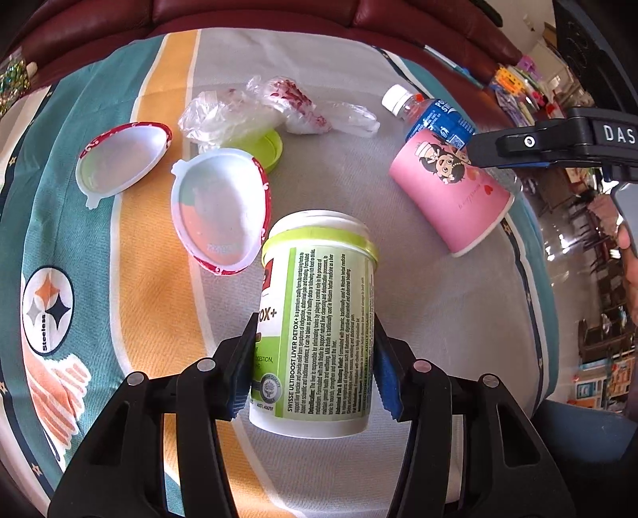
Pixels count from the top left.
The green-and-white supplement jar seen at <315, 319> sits 3 inches from the camera.
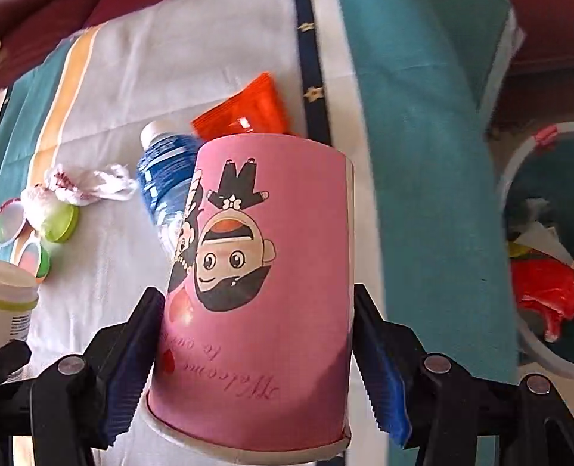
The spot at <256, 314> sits 4 inches from the camera.
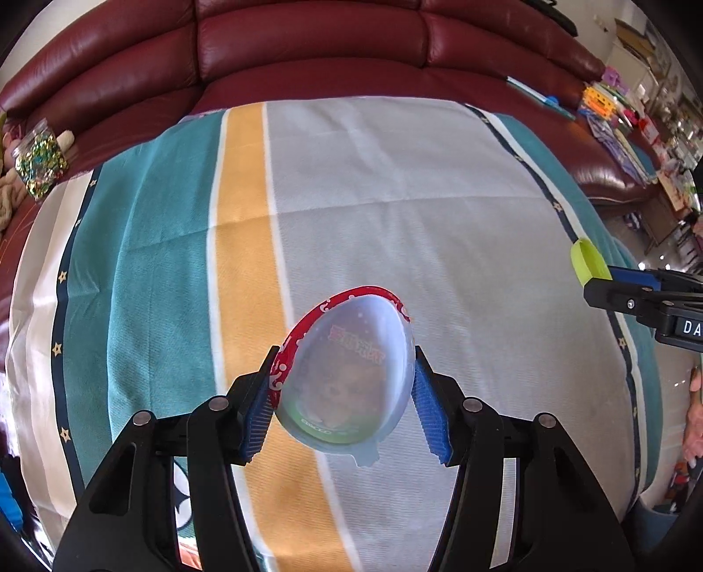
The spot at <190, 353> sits 6 inches from the camera.
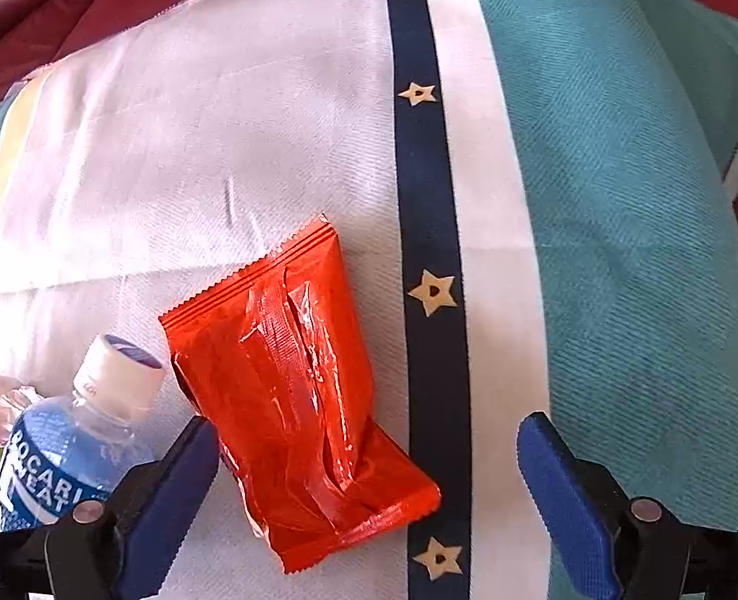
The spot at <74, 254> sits 8 inches from the camera.
